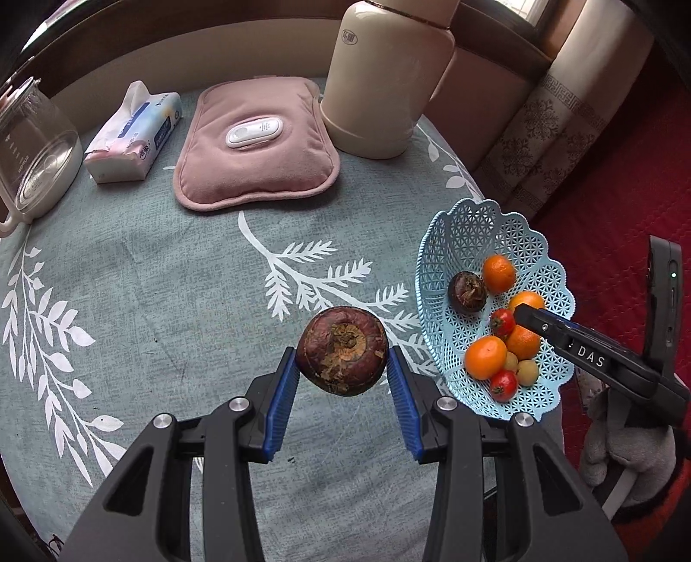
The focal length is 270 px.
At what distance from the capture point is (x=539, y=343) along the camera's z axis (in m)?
0.212

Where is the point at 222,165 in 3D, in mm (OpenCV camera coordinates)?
(-115, -114, 217)

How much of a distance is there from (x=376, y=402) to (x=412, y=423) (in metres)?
0.134

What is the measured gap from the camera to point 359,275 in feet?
0.771

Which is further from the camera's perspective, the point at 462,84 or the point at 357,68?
the point at 462,84

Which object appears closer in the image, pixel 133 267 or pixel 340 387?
pixel 340 387

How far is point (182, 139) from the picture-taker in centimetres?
25.7

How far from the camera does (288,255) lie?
22.6cm

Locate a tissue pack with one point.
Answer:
(134, 132)

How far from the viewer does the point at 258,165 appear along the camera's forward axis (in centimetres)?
22.1

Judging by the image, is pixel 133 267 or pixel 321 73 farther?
pixel 321 73

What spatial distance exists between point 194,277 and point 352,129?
0.748 ft

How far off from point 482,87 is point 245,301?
743 millimetres

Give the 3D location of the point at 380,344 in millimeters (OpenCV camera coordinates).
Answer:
(16, 26, 116)

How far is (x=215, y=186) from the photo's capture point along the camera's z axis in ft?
0.707

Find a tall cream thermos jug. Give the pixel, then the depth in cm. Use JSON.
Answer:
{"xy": [385, 78], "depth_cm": 20.2}

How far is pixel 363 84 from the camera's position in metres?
0.215

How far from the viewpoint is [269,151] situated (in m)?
0.225

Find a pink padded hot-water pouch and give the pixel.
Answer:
[255,143]

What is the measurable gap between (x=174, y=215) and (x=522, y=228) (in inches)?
14.41
